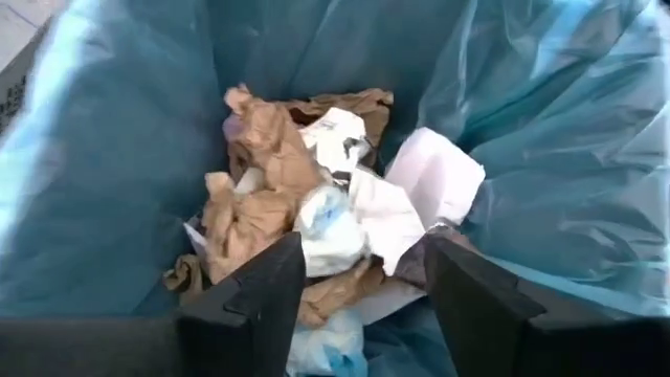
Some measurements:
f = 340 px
Hey, which is nearer the camera, point x=486, y=294 or point x=311, y=263? Return JSON. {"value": "point x=486, y=294"}
Range to point x=470, y=314, in m? Return JSON. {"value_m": 0.077}
From the viewpoint of this shot, is point x=260, y=358 under 0.1 m away? Return JSON. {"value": true}
Quick check: how far is point x=631, y=337 from point x=486, y=294, in m? Return JSON. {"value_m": 0.031}
Give me the range from the camera to point x=561, y=297. (in m) Return JSON. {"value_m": 0.065}
Estimate the distance between the camera and point x=631, y=337. (in m) Return JSON. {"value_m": 0.040}
If I drew a straight line from point x=311, y=263 to point x=240, y=280, how long would it be, in m? Return JSON. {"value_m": 0.079}
